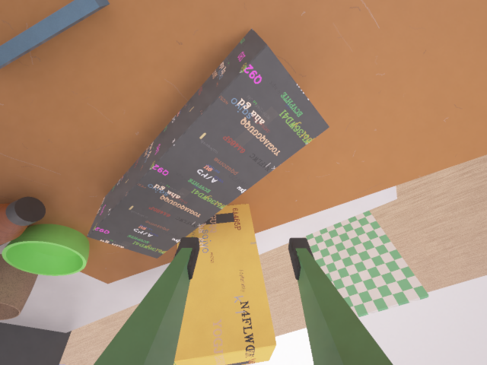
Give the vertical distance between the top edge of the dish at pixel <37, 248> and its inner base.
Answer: 2.7 centimeters
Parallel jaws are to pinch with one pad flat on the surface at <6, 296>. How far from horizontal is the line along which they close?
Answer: 1°
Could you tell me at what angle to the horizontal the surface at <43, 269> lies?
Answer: 84°
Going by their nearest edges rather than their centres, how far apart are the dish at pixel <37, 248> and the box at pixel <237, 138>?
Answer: 8.0 centimeters
